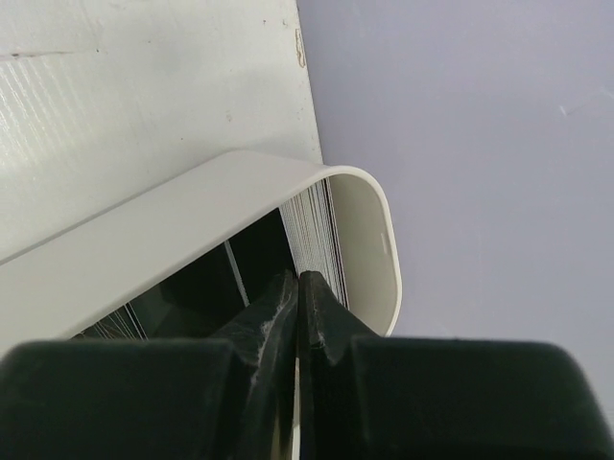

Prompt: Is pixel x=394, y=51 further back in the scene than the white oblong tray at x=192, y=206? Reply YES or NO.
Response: YES

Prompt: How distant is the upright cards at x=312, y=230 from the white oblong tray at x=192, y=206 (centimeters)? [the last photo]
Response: 5.3

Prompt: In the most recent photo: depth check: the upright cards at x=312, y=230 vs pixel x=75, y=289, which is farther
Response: upright cards at x=312, y=230

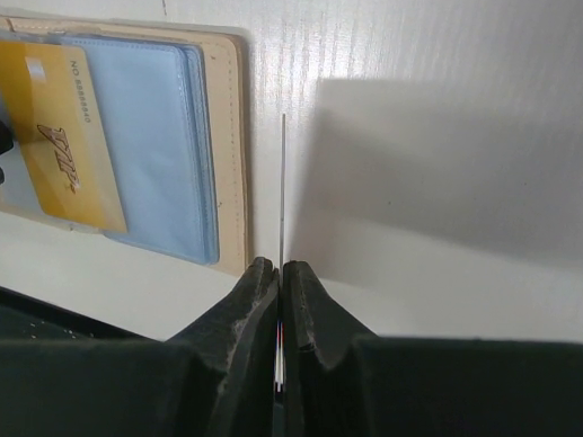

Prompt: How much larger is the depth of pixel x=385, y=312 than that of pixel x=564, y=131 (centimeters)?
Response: 6.0

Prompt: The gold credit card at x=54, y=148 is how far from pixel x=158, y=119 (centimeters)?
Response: 6.4

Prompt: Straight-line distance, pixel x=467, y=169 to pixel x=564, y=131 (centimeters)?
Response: 3.0

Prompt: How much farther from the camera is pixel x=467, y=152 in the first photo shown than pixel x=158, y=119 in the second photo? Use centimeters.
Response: 3.4

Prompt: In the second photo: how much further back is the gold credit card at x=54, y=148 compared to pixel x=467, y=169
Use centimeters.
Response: 5.3

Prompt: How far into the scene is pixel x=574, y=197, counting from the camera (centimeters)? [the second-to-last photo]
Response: 17.4

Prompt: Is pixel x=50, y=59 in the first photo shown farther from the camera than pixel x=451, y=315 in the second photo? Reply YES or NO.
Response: NO

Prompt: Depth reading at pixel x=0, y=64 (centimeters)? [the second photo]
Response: 19.0

